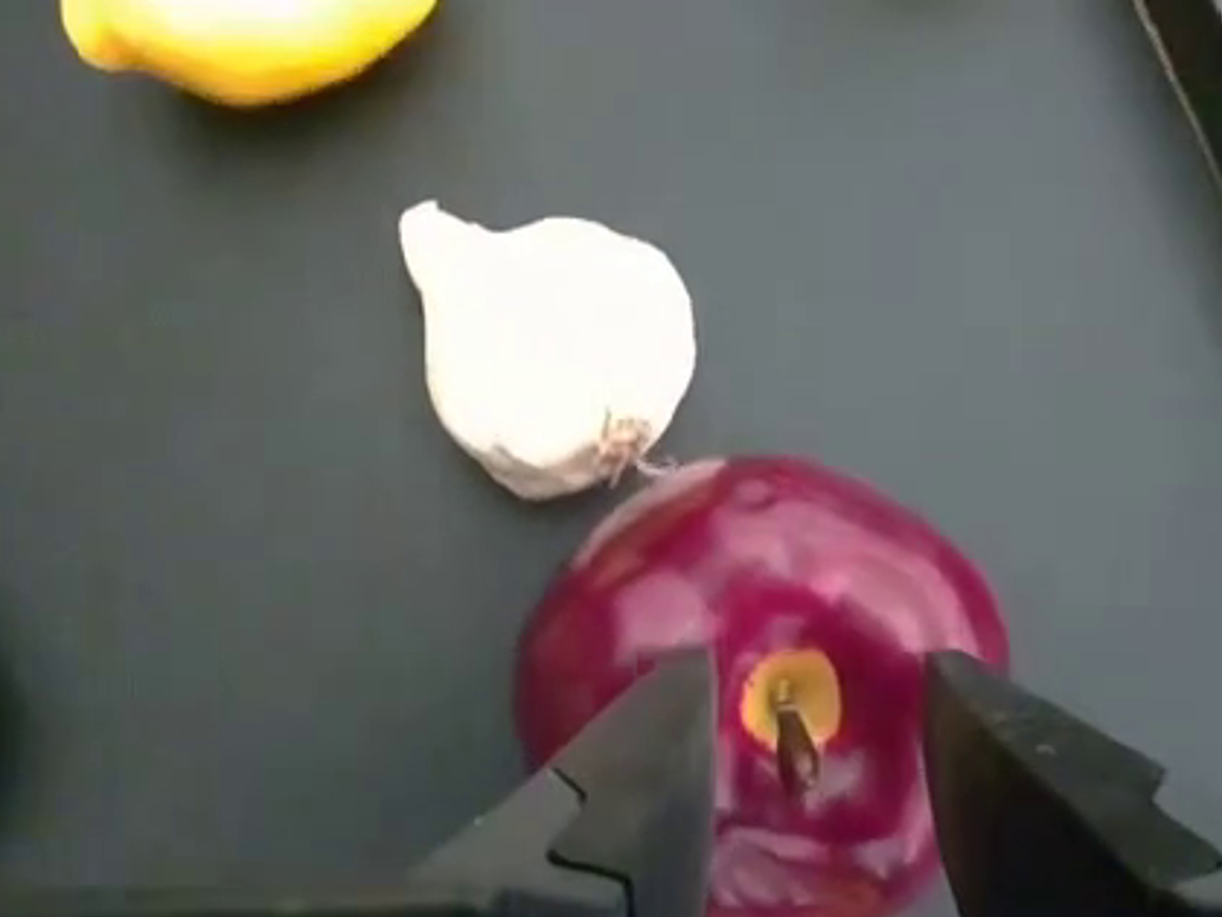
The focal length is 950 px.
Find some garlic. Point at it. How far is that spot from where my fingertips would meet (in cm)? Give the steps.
Where the fingertips would meet: pixel (827, 691), depth: about 10.9 cm
Garlic: pixel (560, 304), depth: about 15.6 cm
Forward = object depth - fingertip depth = 15.6 - 10.9 = 4.7 cm
Right of the fingertips: about -4.0 cm
Down from the fingertips: about -5.6 cm
Straight-line distance = sqrt(forward^2 + right^2 + down^2) = sqrt(4.7^2 + (-4.0)^2 + (-5.6)^2) = 8.3 cm
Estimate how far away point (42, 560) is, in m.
0.176
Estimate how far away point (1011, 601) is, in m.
0.203
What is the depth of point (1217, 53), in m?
0.213
